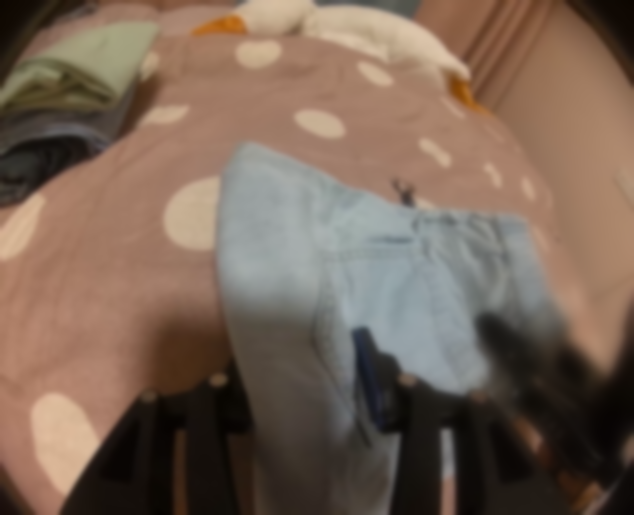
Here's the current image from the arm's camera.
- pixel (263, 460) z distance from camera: 2.6 in.
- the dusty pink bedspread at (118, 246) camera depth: 4.7 in.
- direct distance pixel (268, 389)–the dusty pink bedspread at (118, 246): 5.2 in.
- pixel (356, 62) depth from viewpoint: 11.6 in.
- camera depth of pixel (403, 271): 5.7 in.
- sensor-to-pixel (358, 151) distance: 9.9 in.
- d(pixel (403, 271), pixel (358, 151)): 6.9 in.
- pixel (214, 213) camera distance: 6.0 in.
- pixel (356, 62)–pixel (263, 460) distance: 19.1 in.
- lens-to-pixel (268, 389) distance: 3.0 in.
